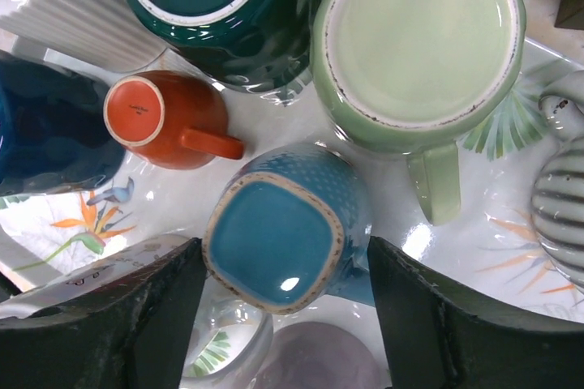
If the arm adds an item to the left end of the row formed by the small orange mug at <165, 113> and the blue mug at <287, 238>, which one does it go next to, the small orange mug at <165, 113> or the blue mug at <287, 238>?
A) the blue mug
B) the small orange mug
B
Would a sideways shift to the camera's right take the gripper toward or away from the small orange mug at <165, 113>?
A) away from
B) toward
A
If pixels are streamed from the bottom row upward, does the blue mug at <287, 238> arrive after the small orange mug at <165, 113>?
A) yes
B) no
B
